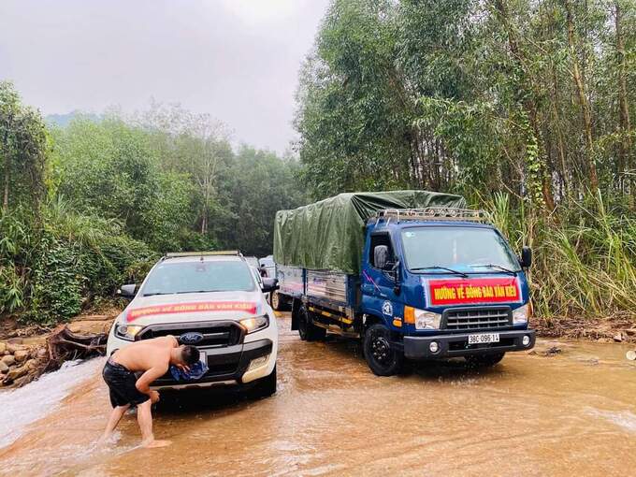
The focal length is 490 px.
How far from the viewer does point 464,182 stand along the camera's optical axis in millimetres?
12906

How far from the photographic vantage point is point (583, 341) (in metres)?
9.02

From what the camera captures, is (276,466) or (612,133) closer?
(276,466)

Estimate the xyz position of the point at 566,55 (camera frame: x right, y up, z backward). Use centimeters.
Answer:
(564, 415, -1119)

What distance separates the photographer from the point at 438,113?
12.7 m

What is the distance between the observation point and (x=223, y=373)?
16.9 ft

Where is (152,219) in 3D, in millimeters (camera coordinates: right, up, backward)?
(-7838, 910, -23406)

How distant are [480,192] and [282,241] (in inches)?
224

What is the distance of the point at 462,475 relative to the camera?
3.70 m

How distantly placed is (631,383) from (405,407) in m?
3.11

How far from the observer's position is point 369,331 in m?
7.03

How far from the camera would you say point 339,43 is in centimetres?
1691

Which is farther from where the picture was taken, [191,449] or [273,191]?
[273,191]

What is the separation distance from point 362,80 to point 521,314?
12.2m

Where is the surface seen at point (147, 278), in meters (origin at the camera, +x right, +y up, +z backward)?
(-2.28, -0.53, -6.59)

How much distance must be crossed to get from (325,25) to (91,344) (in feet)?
51.0

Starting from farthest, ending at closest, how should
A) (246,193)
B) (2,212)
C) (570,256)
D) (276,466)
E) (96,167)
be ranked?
(246,193) > (96,167) > (2,212) > (570,256) > (276,466)

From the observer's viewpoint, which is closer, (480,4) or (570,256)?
(570,256)

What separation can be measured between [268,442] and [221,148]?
3968 centimetres

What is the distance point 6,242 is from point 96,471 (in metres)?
12.9

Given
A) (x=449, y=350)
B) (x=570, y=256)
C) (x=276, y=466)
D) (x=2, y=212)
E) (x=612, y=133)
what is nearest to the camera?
(x=276, y=466)

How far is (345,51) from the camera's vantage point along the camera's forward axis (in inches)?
662

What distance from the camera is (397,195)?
8039mm
